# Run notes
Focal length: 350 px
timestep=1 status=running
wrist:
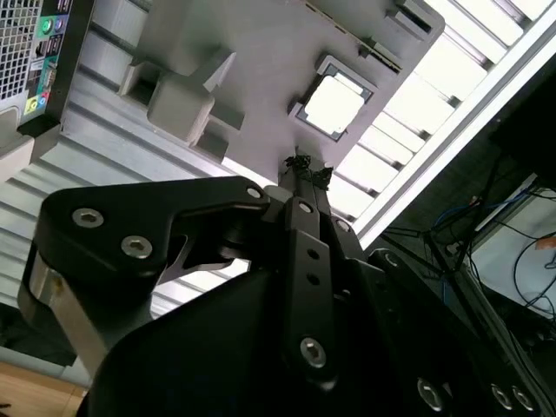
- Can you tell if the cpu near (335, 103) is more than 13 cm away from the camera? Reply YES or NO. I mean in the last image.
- YES
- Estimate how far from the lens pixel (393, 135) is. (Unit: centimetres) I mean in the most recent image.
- about 34.6 cm
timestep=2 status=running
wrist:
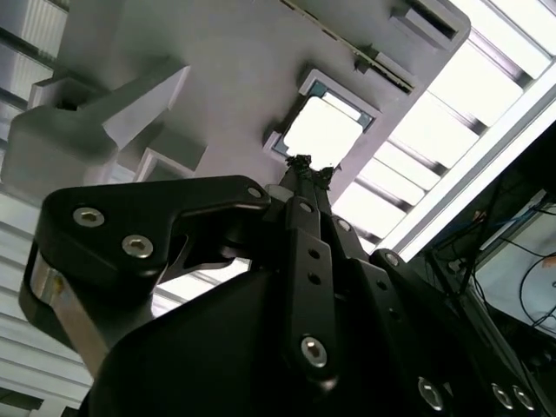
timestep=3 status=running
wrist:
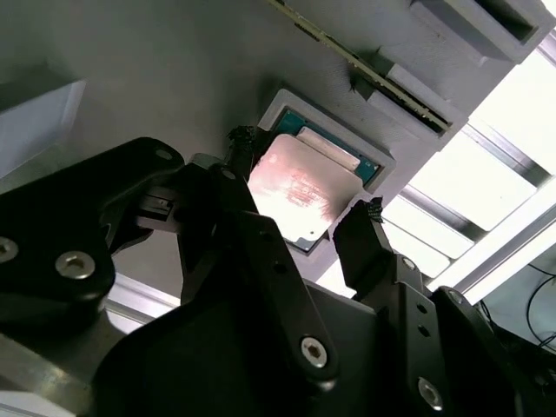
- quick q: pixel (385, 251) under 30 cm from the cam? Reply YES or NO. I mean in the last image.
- YES
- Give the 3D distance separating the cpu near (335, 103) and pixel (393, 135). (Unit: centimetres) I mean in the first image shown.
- about 7.8 cm
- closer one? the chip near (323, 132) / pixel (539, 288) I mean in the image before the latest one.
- the chip near (323, 132)
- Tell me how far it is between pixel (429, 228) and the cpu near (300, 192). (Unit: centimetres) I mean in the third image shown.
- about 8.4 cm
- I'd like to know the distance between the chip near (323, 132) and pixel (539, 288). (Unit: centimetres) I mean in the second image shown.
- about 148.0 cm
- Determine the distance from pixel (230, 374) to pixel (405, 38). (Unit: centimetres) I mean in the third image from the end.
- about 31.1 cm
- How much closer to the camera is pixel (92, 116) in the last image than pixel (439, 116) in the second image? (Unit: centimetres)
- 10.2 cm
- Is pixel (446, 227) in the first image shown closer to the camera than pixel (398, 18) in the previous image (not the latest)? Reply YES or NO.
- NO
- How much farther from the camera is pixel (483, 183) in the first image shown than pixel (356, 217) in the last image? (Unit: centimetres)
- 117.2 cm
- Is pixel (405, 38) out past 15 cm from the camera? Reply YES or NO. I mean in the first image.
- YES
